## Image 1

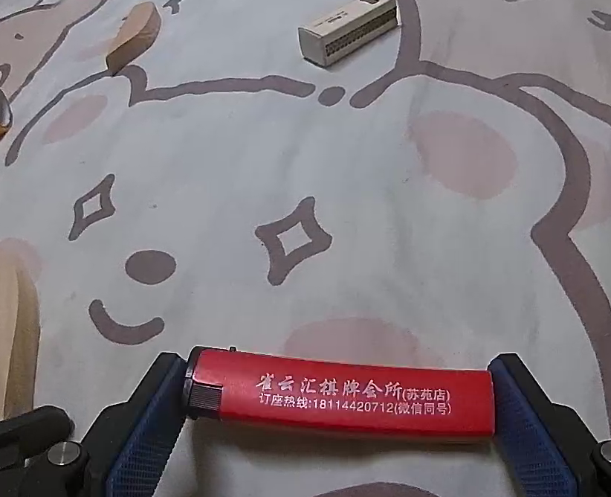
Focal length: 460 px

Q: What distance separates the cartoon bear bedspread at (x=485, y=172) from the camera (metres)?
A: ~0.158 m.
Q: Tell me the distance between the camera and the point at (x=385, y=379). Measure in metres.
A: ~0.106 m.
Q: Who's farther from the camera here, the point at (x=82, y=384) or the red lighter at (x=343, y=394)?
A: The point at (x=82, y=384).
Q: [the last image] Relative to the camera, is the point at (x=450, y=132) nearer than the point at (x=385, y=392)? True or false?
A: False.
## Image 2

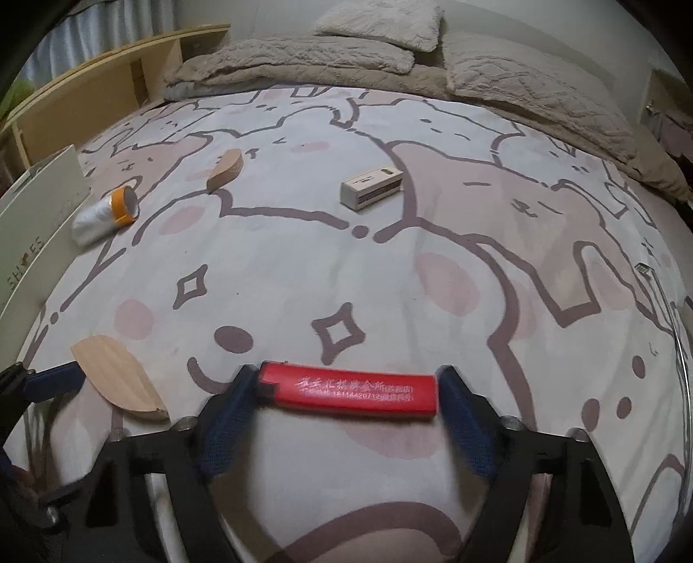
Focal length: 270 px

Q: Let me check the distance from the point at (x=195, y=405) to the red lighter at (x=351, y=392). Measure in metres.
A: ~0.076 m.
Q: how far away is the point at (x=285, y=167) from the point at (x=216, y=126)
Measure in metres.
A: ~0.289 m.
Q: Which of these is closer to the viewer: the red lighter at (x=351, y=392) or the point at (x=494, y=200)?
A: The red lighter at (x=351, y=392).
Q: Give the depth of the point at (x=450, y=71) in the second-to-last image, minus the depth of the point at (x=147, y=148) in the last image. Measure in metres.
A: -0.158 m.
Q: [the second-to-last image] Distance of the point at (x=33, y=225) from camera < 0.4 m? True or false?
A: True.
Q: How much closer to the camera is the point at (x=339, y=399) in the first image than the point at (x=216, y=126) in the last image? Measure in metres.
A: 0.274 m.
